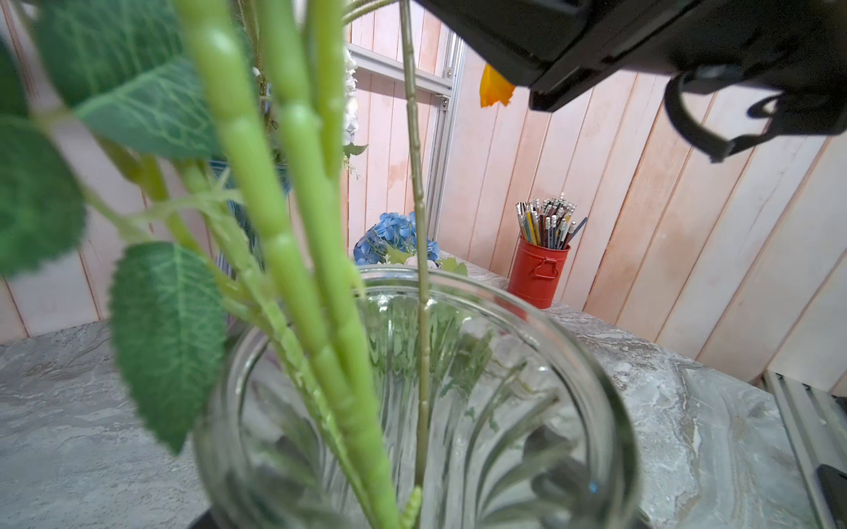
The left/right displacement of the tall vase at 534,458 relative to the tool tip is 3 centimetres right.
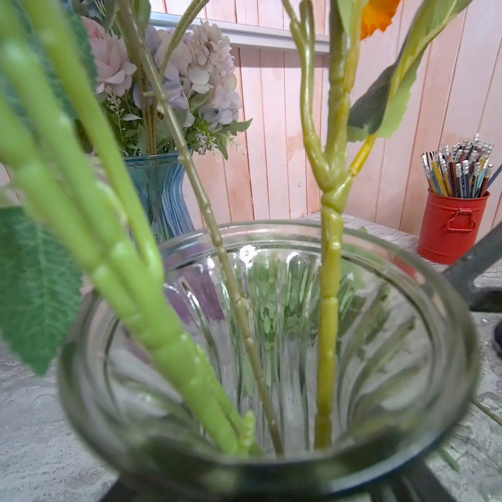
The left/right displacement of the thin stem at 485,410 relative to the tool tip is 20 centimetres right.
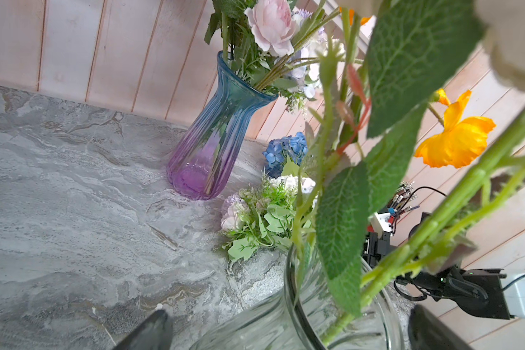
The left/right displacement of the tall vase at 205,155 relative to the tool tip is 13 centimetres left.
